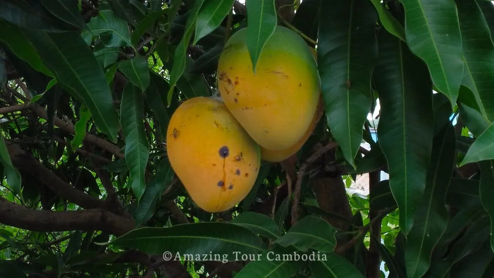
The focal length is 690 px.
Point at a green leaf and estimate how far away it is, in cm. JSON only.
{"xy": [404, 123], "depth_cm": 61.4}
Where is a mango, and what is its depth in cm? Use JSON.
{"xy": [270, 87], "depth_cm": 60.8}
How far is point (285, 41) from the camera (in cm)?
62.0
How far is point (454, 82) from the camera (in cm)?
52.7
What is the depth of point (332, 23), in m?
0.615
